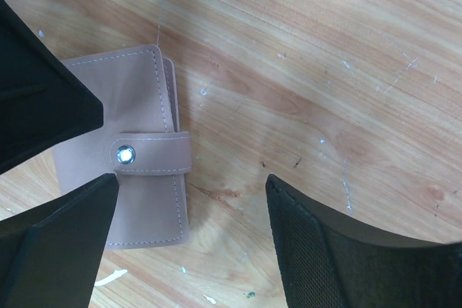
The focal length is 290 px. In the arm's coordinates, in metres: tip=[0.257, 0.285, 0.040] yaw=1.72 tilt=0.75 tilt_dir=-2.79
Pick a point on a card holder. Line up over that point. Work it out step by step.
Card holder: at (137, 148)
Spot straight below the gripper: (190, 179)
Offset right in the picture ≈ -0.025 m
Offset up in the picture ≈ 0.018 m
Picture right, in the arm's axes = (cos(yaw), sin(yaw)) = (cos(1.72), sin(1.72)) = (-0.149, 0.989)
Picture up, in the arm's axes = (-sin(yaw), cos(yaw)) = (-0.989, -0.149)
Move = offset right × picture right + offset up × picture up = -0.025 × (-0.149, 0.989) + 0.018 × (-0.989, -0.149) = (-0.014, -0.027) m
Goal = tip + move = (0.257, 0.285) + (-0.014, -0.027) = (0.243, 0.258) m
Length of the move = √((-0.014)² + (-0.027)²) = 0.030 m
Already lined up (within 0.02 m)? 0.030 ≥ 0.02, so no
